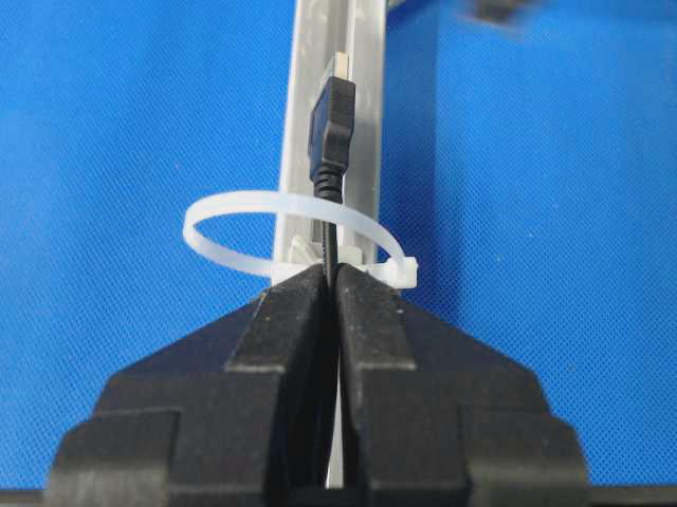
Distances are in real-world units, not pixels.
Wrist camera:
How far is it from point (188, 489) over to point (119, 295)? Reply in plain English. My estimate is 16.3 centimeters.
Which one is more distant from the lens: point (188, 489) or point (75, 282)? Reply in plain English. Point (75, 282), I'd say.
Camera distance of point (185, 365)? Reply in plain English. It's 8.2 centimeters away.
